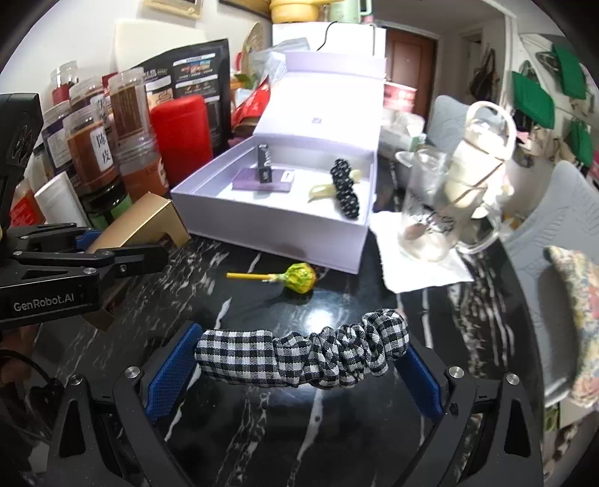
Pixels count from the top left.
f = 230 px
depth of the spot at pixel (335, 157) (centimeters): 36.3
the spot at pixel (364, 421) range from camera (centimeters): 12.8
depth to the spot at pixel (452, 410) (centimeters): 4.9
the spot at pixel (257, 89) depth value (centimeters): 43.7
